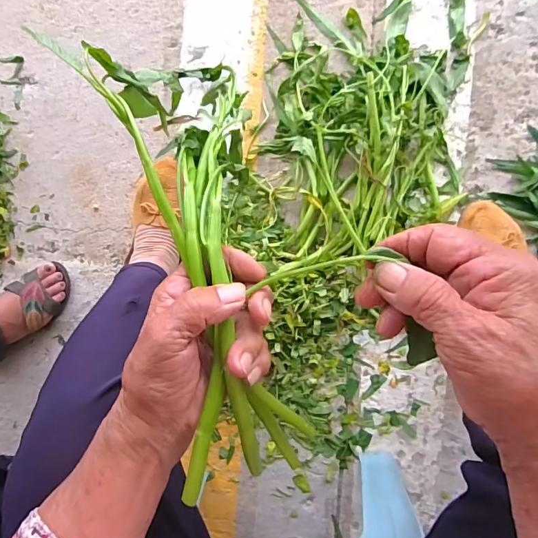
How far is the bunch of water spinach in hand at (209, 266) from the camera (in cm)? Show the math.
Endpoints: (29, 27), (188, 507)
Physical span ≈ 35.0 cm
Span in the image = √((188 − 29)² + (507 − 27)²) = 506 px
Focal length ≈ 410 px
Distance from the camera = focal length × physical span / span in the image = 410 × 35.0 / 506 = 28.4 cm
